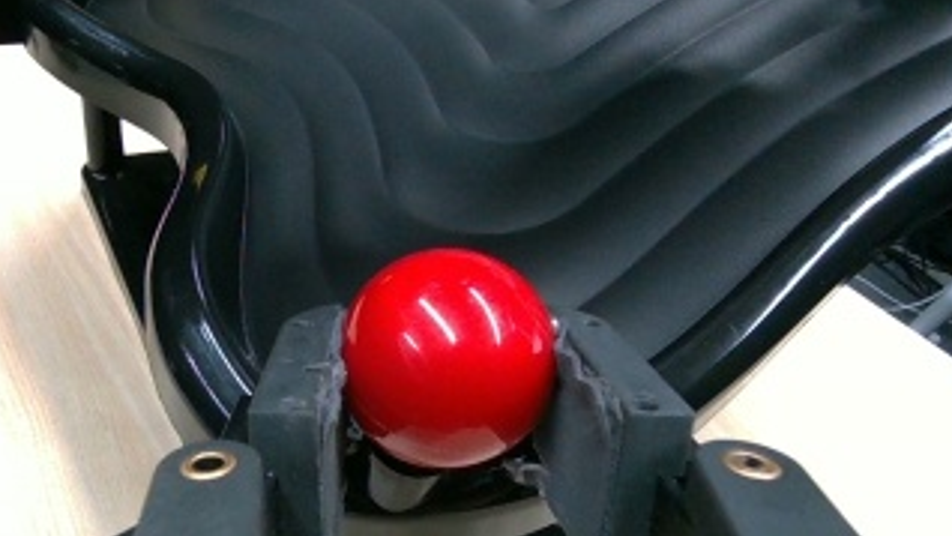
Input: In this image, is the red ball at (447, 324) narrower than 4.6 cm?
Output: yep
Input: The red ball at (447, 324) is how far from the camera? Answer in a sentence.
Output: The camera is separated from the red ball at (447, 324) by 85 mm.
